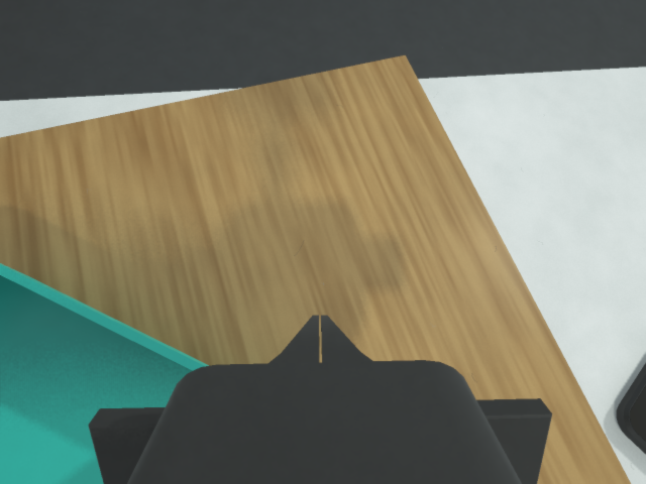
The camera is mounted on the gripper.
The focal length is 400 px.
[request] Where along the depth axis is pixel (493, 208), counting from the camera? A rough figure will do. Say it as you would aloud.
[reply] twenty-five centimetres
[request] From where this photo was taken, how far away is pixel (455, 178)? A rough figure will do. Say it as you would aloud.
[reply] twenty-six centimetres
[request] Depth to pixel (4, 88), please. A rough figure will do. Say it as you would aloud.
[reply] one hundred twenty-three centimetres
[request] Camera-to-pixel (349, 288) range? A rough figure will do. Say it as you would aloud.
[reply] twenty-two centimetres
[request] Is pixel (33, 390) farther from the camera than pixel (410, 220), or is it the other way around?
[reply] pixel (410, 220)
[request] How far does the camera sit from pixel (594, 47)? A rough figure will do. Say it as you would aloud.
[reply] one hundred fifty-four centimetres
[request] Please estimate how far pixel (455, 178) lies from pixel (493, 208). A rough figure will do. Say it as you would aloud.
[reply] three centimetres
